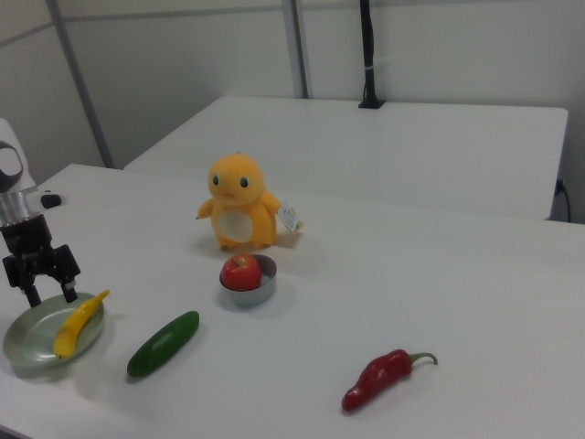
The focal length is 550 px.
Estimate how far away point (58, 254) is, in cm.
97.3
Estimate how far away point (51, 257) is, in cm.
100.5
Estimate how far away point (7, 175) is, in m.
0.877
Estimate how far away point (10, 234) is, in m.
0.964
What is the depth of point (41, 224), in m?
0.988
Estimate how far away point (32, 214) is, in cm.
98.0
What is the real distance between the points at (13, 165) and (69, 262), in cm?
19.4
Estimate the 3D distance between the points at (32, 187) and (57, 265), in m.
0.150
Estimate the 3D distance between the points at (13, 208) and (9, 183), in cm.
6.6
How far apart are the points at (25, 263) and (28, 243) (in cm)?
5.2
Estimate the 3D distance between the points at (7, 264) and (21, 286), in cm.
4.7
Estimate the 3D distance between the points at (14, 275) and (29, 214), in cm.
14.7
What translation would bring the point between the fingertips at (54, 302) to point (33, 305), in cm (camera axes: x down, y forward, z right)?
0.6, 0.9, -4.3
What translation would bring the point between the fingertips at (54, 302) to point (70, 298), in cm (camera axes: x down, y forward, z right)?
-1.1, -2.8, 4.2
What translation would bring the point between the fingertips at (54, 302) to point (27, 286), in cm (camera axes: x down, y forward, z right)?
-2.8, 0.5, -5.2
